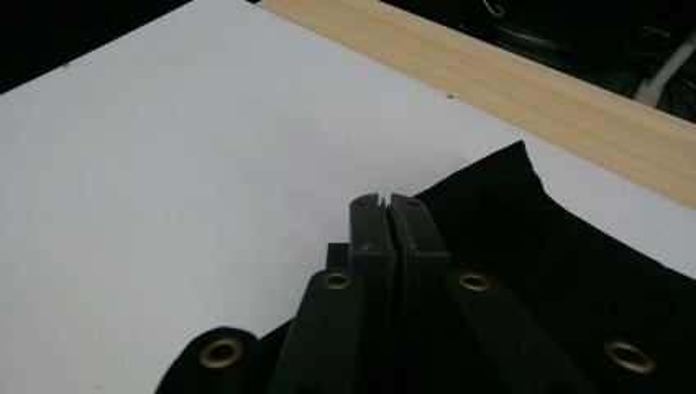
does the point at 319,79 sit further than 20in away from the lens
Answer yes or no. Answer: No
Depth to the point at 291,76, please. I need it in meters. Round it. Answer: Approximately 0.22m
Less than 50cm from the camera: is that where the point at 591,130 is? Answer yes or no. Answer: Yes
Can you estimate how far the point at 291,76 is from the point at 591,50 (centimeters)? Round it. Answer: Approximately 136cm
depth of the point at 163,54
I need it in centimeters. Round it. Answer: Approximately 23cm
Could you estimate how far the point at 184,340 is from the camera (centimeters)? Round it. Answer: Approximately 13cm
